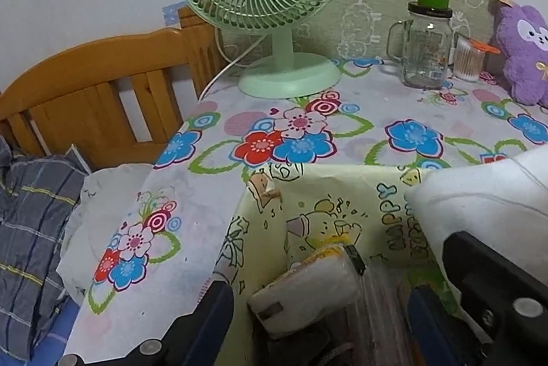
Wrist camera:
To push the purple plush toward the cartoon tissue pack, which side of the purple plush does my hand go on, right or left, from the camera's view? right
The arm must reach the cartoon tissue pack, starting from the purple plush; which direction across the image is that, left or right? left
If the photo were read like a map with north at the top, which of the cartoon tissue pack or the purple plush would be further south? the cartoon tissue pack
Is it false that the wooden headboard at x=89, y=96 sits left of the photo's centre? no
